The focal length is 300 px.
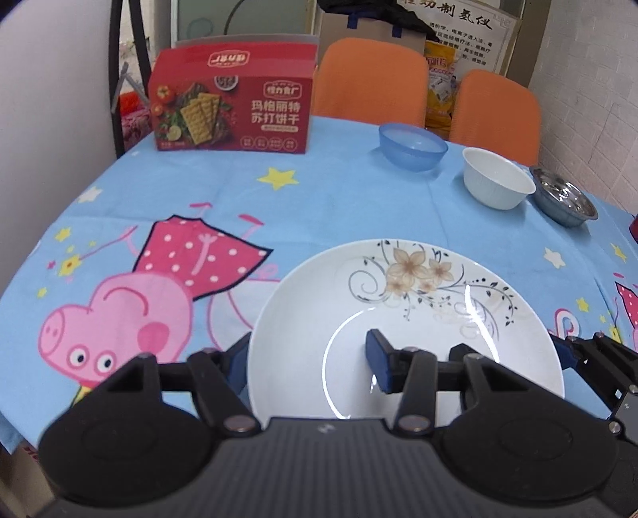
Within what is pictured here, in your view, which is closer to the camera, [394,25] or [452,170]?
[452,170]

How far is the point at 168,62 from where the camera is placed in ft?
0.95

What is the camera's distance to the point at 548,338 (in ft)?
0.45

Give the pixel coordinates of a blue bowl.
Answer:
(412,145)

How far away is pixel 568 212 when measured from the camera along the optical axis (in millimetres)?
329

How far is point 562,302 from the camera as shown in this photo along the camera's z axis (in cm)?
24.9

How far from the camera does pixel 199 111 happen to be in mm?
330

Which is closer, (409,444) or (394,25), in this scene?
(409,444)

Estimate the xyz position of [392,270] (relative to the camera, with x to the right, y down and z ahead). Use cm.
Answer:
(4.0, 0.3, 18.4)

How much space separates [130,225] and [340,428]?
29.3 centimetres

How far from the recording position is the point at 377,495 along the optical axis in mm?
39

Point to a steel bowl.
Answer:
(564, 201)

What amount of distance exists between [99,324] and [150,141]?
1.136 ft

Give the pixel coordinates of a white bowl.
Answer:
[497, 181]

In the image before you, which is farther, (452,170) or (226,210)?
(452,170)

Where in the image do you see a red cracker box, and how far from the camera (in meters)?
(231,107), 0.330 meters

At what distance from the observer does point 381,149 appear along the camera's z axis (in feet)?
1.27

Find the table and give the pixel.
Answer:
[339, 199]

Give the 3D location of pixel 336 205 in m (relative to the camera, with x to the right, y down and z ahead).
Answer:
(0.008, -0.062, 0.308)

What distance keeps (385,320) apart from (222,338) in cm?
10.8

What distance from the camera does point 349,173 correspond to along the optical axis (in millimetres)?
359

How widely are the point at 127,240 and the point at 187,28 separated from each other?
1525mm
